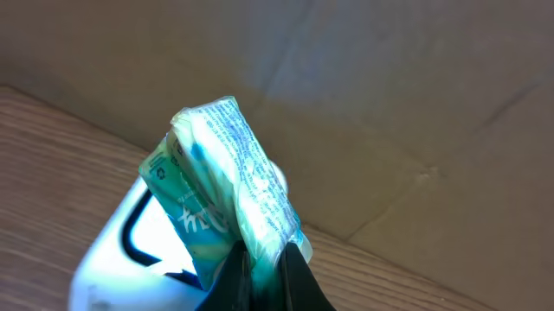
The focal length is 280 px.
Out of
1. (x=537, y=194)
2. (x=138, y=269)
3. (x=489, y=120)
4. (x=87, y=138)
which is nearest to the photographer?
(x=138, y=269)

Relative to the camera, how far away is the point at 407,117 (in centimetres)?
19.4

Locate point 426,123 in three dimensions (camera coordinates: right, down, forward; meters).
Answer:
(0.105, -0.022, 0.194)

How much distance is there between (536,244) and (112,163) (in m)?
0.375

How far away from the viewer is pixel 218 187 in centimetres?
9.0

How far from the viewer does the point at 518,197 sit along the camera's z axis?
0.214 m

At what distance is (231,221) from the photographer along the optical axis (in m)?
0.092

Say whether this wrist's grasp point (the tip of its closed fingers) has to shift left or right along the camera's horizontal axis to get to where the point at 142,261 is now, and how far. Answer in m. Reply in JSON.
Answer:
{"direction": "left", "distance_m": 0.069}

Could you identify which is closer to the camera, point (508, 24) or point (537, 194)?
point (508, 24)

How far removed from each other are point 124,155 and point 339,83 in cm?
20.1

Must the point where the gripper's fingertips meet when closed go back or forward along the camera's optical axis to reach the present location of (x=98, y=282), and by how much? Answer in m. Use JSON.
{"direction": "forward", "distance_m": 0.046}

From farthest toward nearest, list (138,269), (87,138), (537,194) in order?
1. (87,138)
2. (537,194)
3. (138,269)

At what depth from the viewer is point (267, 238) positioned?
88 mm

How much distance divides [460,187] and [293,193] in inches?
5.45

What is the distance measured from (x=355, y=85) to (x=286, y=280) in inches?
6.02

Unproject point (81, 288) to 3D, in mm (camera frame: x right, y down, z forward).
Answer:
(-99, 69, 143)

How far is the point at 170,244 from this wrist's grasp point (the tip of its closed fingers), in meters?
0.083

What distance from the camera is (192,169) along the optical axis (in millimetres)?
92

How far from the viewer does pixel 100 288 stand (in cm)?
14.1

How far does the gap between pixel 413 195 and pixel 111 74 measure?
0.270m

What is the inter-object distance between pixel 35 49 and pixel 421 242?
385 mm

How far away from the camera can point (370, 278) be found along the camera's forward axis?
273 mm

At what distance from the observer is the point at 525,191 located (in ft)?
0.686

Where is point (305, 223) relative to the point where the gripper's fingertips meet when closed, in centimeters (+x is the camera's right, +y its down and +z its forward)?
(3.3, 3.6, 19.4)

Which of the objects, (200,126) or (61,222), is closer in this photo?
(200,126)

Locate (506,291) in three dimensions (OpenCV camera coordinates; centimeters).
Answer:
(23.9, 14.2, 28.7)

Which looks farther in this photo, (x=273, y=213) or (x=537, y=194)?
(x=537, y=194)
